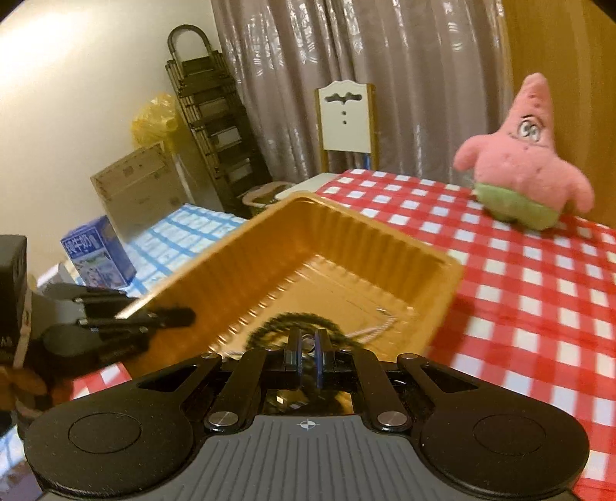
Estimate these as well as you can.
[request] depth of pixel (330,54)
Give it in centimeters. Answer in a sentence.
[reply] Relative to the camera, pixel (330,54) sits at a depth of 121 cm.
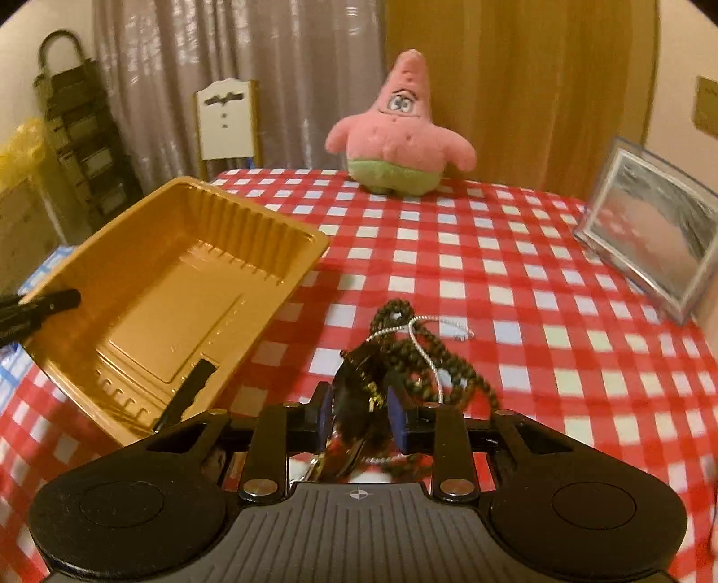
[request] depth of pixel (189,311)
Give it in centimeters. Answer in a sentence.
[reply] Relative to the camera, pixel (189,311) sits at a depth of 31 cm.
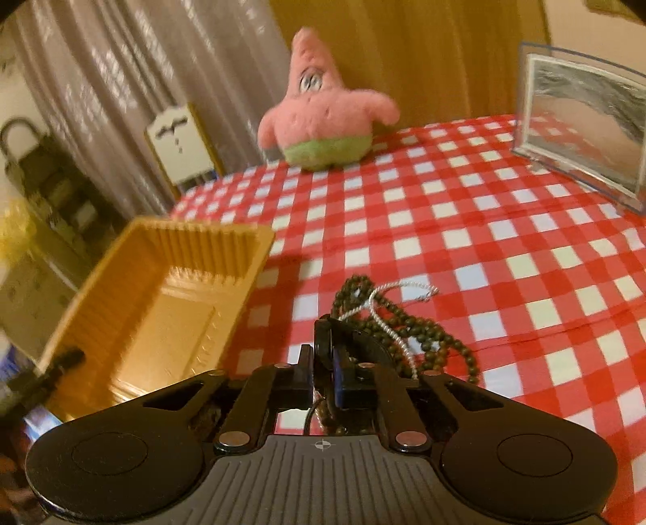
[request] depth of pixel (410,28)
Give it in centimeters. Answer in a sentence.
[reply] Relative to the camera, pixel (410,28) sits at a depth of 36 cm.
